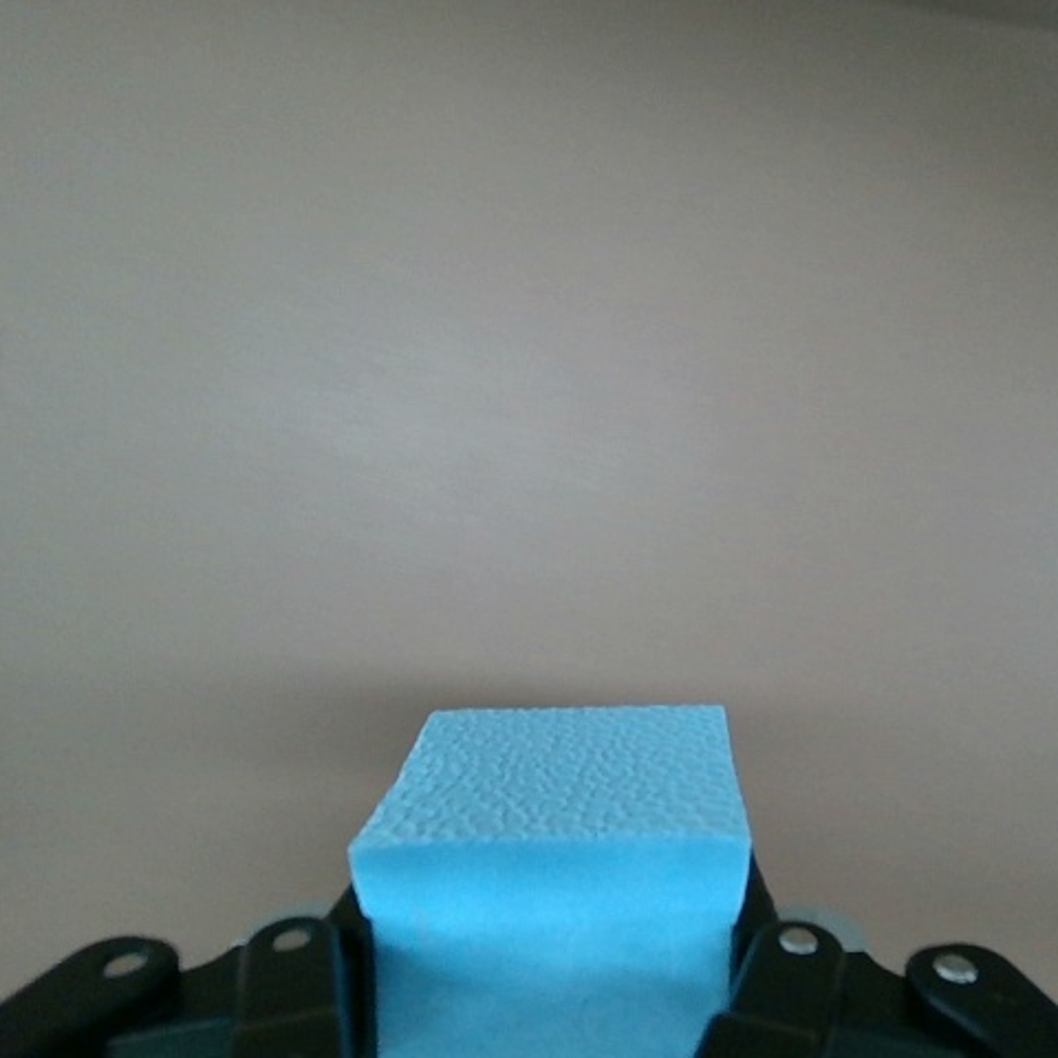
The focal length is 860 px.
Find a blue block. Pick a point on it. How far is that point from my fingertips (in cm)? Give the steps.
Where the fingertips would meet: pixel (568, 861), depth ≈ 16.4 cm
Blue block: pixel (549, 869), depth ≈ 11.9 cm
Forward = object depth - fingertip depth = 11.9 - 16.4 = -4.5 cm
Right of the fingertips ≈ 0.0 cm
Down from the fingertips ≈ -1.6 cm
Distance = sqrt(forward^2 + right^2 + down^2) = sqrt((-4.5)^2 + 0.0^2 + (-1.6)^2) = 4.8 cm
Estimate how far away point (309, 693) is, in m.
0.33
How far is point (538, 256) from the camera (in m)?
0.34
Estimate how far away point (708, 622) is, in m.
0.35
